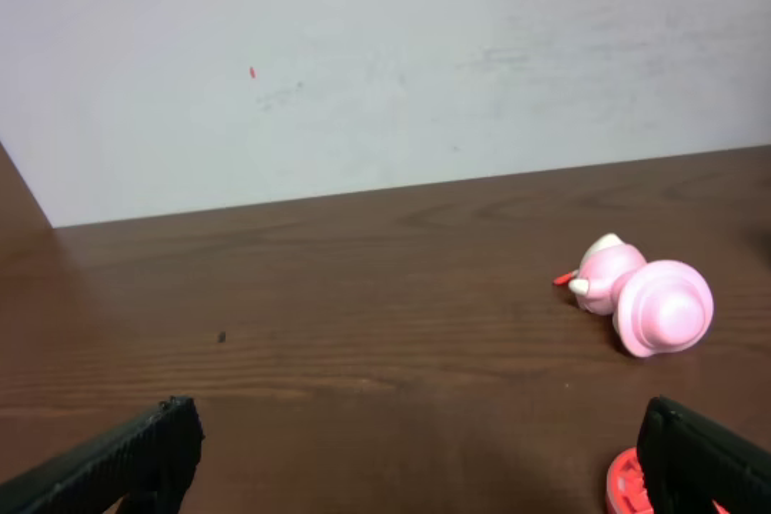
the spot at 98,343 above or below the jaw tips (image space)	above
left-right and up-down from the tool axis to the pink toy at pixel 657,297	157mm right / 79mm down
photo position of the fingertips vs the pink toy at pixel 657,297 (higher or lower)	lower
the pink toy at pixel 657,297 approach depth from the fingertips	182mm
